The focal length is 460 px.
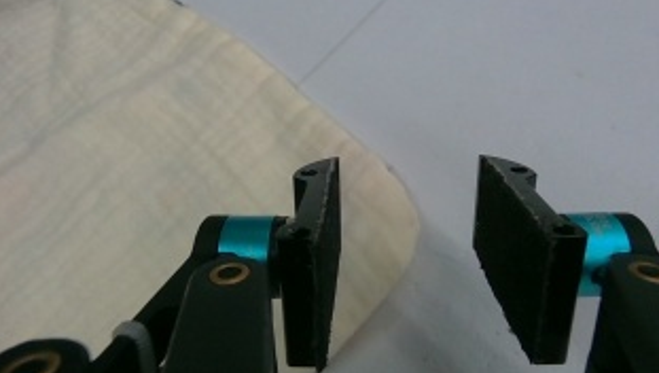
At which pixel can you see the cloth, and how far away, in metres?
[104, 117], 0.198 metres

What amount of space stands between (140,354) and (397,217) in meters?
0.094

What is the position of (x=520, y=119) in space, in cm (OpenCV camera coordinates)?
(6.4, -2.2, 15.0)

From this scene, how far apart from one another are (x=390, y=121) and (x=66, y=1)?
196 millimetres

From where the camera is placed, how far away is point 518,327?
80 millimetres

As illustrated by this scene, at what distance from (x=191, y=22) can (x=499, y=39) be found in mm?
137

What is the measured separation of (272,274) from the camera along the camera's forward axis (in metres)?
0.077

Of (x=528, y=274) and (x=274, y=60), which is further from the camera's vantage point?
(x=274, y=60)

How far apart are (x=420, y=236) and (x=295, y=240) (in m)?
0.075

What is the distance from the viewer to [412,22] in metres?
0.183

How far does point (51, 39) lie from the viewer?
0.769ft

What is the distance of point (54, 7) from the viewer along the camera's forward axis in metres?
0.249

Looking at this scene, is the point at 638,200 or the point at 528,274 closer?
the point at 528,274

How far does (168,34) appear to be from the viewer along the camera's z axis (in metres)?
0.215

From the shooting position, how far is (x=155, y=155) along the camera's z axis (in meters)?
0.181

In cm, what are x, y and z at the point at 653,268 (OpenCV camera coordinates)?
(4.9, 1.2, 6.6)

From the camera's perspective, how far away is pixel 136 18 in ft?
0.745
